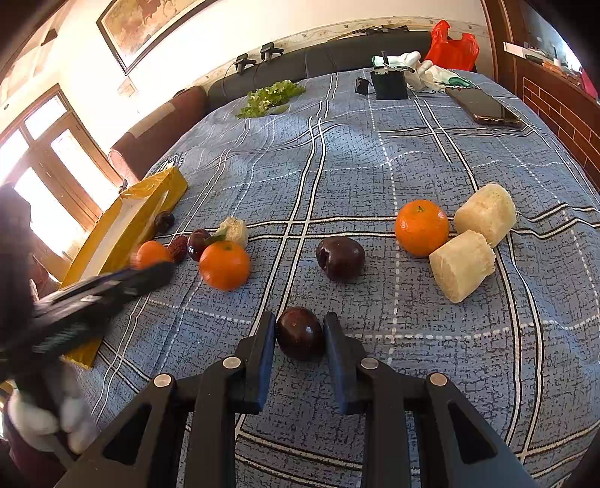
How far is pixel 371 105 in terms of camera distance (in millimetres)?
270

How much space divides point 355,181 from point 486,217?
121 mm

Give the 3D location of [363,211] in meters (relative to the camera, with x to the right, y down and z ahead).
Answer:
(0.052, -0.036, 0.170)

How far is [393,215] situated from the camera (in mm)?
157

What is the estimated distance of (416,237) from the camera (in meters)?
0.118

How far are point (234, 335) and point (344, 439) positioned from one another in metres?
0.095

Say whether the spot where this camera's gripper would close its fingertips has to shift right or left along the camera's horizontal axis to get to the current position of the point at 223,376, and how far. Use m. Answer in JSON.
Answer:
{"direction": "left", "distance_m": 0.026}

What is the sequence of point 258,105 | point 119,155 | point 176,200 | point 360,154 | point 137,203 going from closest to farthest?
point 360,154 → point 176,200 → point 137,203 → point 258,105 → point 119,155

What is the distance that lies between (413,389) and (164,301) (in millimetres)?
207

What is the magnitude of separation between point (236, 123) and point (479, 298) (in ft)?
1.669

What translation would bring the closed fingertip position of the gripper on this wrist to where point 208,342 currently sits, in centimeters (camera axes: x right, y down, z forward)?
(-6.4, 2.3, 1.9)

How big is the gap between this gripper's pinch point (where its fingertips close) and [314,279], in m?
0.033

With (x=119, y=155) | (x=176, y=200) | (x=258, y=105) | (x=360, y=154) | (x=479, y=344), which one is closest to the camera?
(x=479, y=344)

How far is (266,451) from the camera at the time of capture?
0.090 meters

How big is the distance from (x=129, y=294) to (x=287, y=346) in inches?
3.92

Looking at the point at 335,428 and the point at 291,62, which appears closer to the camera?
the point at 335,428

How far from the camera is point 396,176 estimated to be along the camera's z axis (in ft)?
0.589

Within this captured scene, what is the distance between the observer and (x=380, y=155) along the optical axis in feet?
0.633

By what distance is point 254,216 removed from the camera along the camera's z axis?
213 mm

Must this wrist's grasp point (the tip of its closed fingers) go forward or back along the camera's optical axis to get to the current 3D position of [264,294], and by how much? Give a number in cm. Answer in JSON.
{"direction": "forward", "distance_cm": 2.7}

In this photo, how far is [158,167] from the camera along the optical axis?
484mm

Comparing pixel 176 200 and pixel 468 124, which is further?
pixel 176 200

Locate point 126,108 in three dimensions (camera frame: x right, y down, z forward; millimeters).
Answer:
(-1933, -1716, 1650)

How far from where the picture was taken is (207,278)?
0.150 m

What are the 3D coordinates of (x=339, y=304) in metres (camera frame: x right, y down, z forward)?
(0.026, 0.027, 0.133)

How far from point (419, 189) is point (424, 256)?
6.8cm
